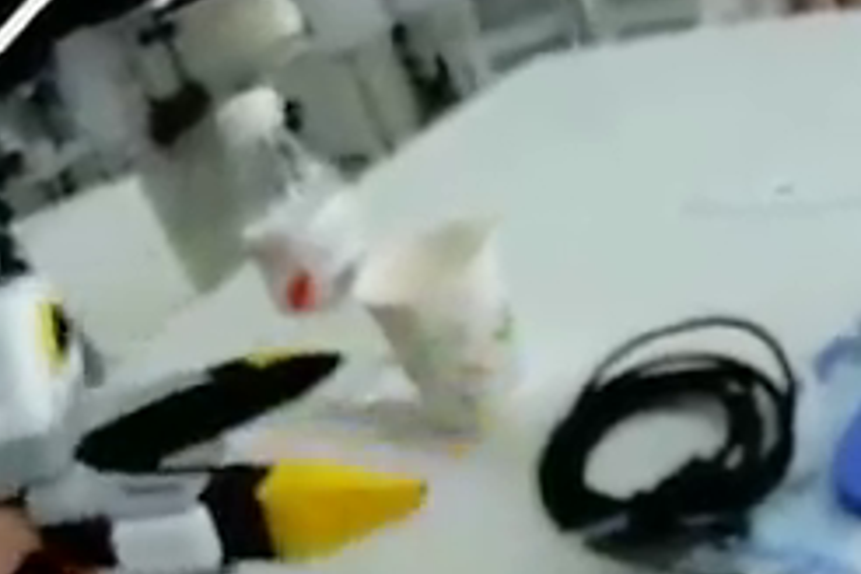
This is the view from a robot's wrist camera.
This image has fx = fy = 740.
What's the actual width across the paper cup at <453, 351>? [mm] around 54 mm
Work out how long the paper cup at <453, 351> is. [mm] around 99 mm
